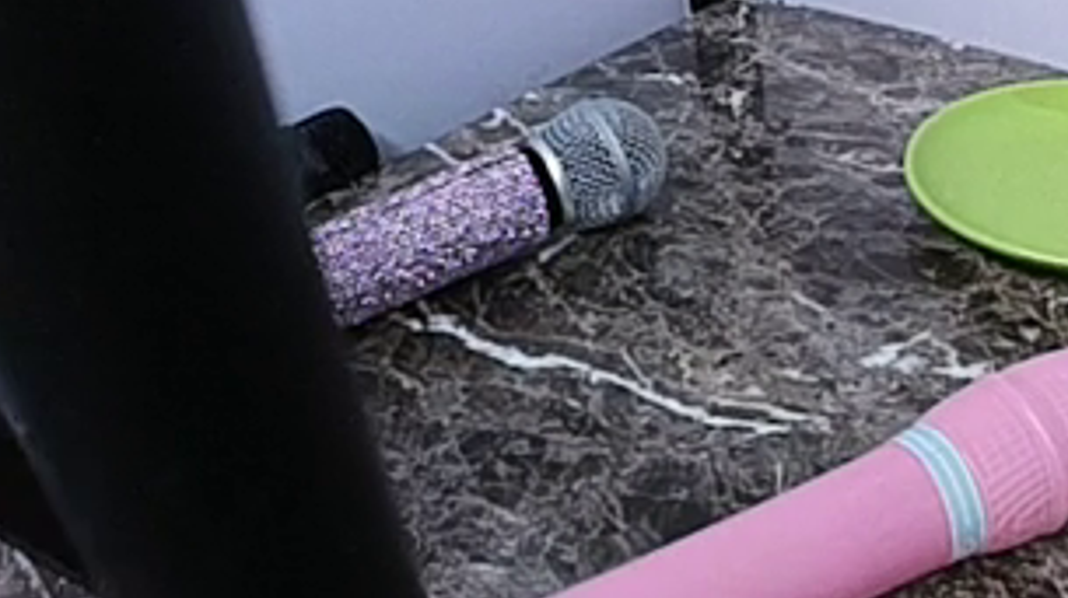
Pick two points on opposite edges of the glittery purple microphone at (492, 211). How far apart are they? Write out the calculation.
Real size ≈ 4.1 cm
Edges: (472, 159), (511, 260)
Size in the image = √((511 - 472)² + (260 - 159)²) = 108 px
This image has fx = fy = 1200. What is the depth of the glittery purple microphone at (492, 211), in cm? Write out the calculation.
Distance = focal length × real size / size in the image = 1200 × 4.1 / 108 = 45.6 cm
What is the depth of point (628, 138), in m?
0.454
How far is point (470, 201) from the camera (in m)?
0.440
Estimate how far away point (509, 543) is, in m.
0.340
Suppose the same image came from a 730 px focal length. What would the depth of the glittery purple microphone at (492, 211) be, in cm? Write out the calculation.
Distance = focal length × real size / size in the image = 730 × 4.1 / 108 = 27.7 cm
